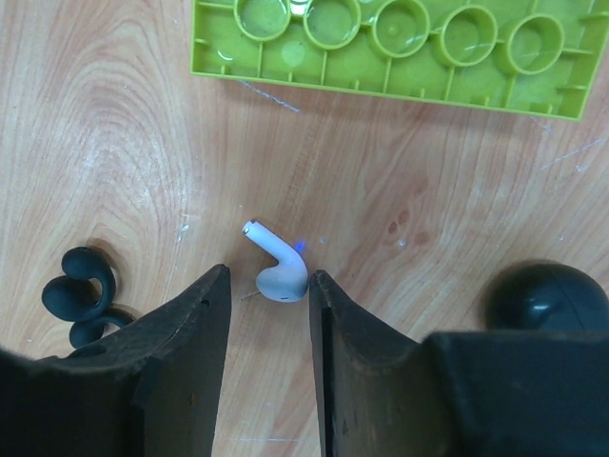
Please report the distance between the fingertips and the white earbud seen at (x=282, y=281).
=> 0.5 cm.
